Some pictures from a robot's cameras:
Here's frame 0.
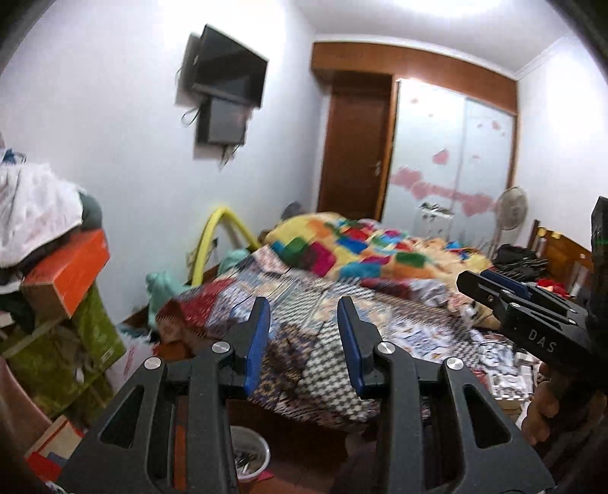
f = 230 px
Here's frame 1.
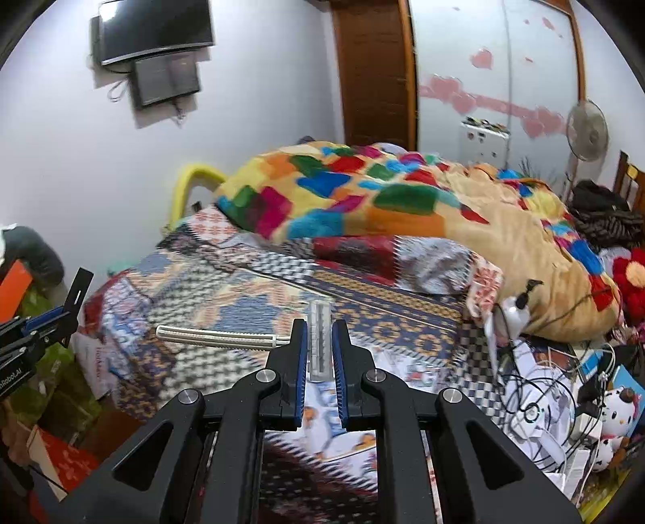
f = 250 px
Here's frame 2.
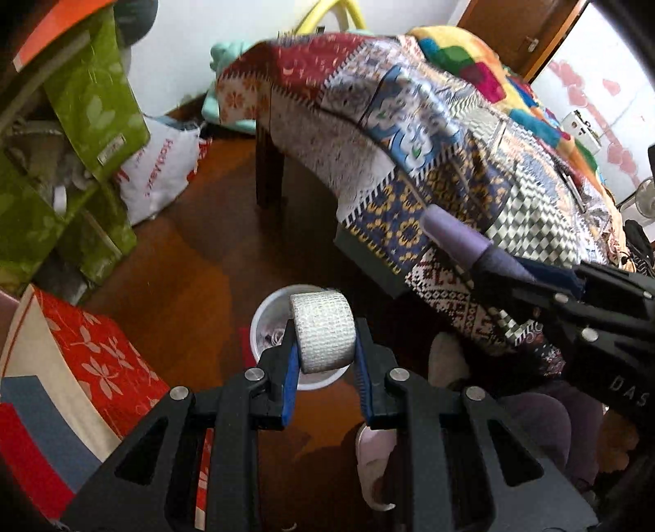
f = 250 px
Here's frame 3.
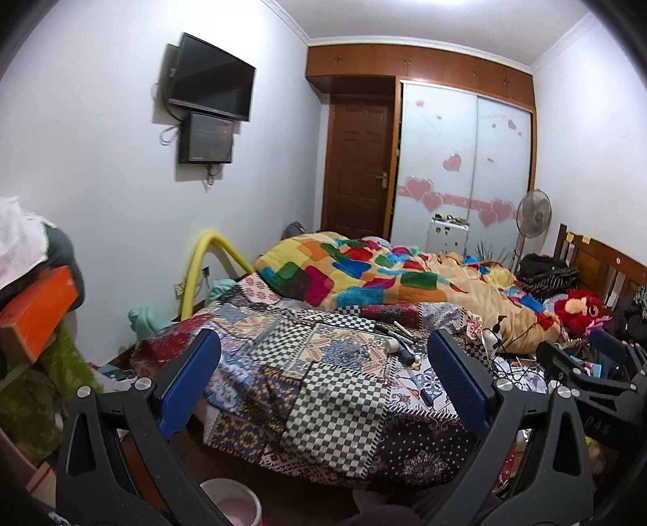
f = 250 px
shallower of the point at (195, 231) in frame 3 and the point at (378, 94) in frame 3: point at (195, 231) in frame 3
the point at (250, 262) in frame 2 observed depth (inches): 25.3
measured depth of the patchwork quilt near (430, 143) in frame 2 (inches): 11.0
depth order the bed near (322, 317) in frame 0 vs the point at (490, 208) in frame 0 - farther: point at (490, 208) in frame 0
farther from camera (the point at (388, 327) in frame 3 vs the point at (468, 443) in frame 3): point at (388, 327) in frame 3
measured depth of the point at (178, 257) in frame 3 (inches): 49.9
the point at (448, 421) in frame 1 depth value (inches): 2.1
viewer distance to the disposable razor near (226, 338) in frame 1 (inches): 5.3
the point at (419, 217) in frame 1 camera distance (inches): 20.6
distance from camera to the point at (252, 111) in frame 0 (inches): 63.1
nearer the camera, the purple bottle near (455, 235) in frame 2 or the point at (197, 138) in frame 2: purple bottle near (455, 235) in frame 2
